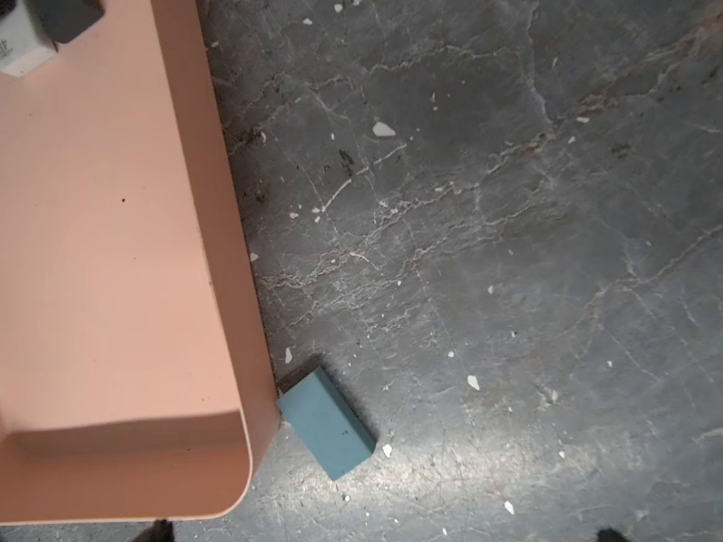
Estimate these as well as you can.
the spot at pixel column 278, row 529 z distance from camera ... 21 cm
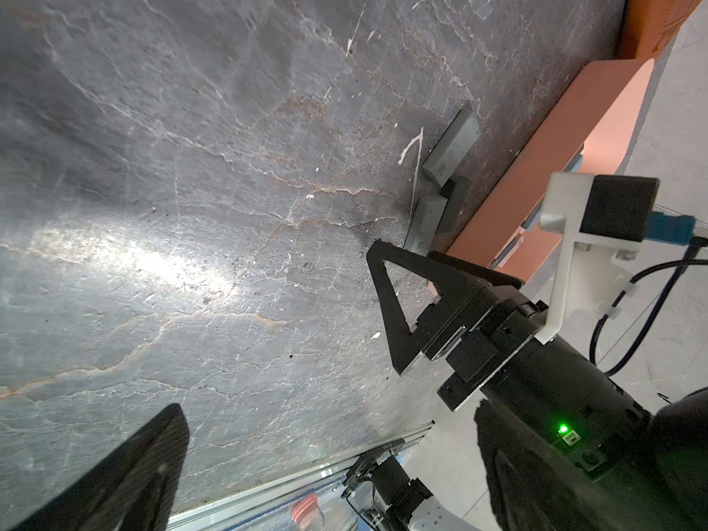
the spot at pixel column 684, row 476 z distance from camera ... 13 cm
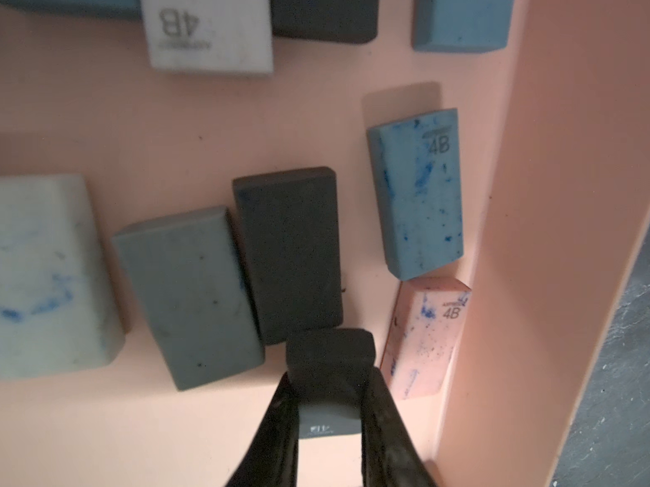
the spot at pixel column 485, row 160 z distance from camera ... 9 cm
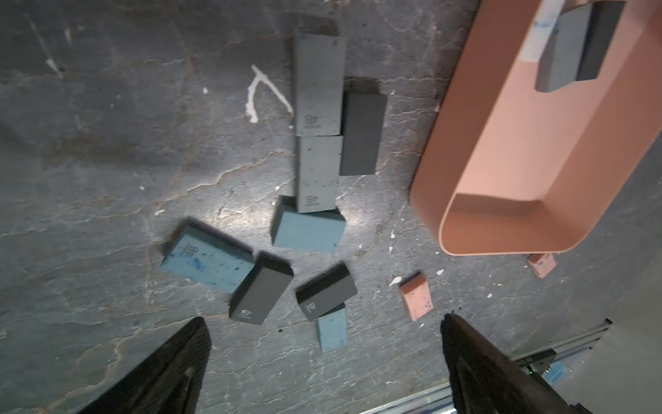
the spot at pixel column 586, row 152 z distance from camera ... 22 cm
